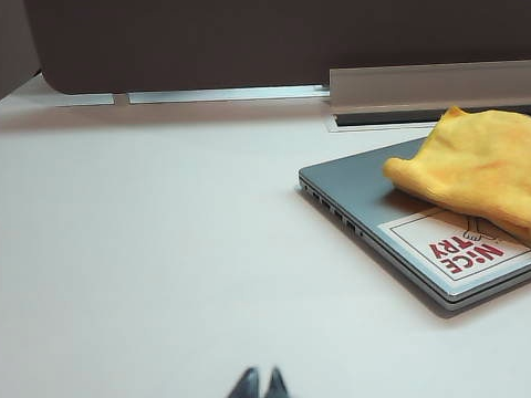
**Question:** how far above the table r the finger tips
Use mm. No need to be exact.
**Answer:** I'd estimate 161 mm.

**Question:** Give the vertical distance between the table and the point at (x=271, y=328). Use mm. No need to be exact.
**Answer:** It's 0 mm up.

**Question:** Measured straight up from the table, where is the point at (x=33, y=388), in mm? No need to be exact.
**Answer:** Its height is 0 mm.

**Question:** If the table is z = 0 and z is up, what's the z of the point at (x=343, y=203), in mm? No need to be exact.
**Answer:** Its height is 21 mm.

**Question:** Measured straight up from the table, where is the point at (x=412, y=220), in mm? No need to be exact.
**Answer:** Its height is 21 mm.

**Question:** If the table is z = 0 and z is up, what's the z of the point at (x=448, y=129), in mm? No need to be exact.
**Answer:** Its height is 58 mm.

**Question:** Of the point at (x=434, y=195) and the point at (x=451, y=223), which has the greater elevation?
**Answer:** It's the point at (x=434, y=195).

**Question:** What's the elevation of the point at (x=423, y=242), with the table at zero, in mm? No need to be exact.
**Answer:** Its height is 20 mm.

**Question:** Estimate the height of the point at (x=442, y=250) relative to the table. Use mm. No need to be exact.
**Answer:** Its height is 21 mm.

